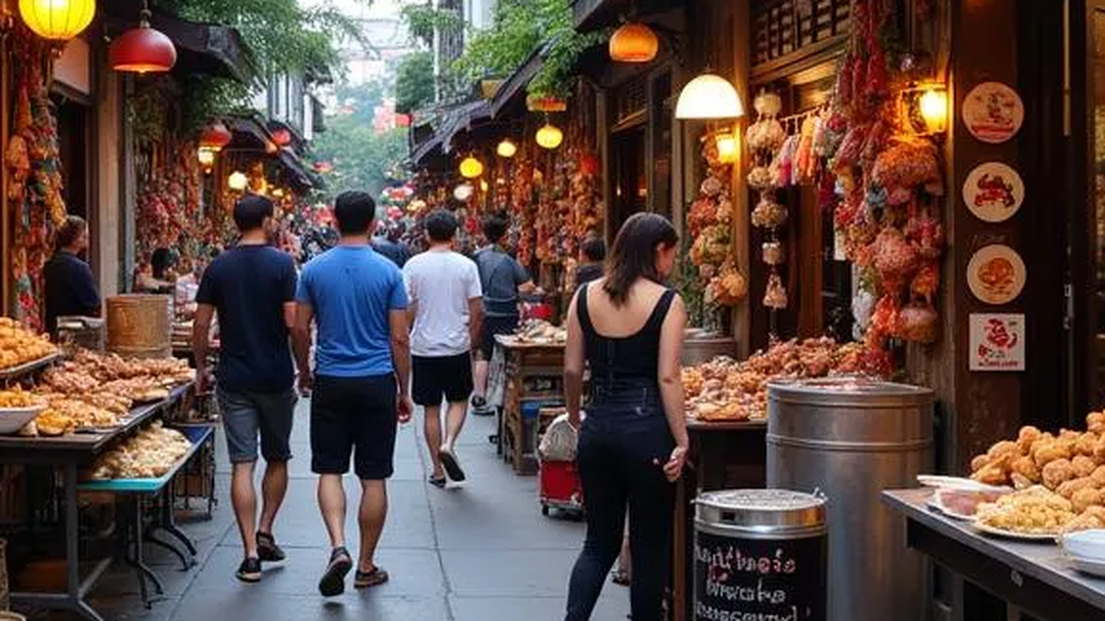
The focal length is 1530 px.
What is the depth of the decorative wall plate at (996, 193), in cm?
710.2
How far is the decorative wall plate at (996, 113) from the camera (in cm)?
709.4
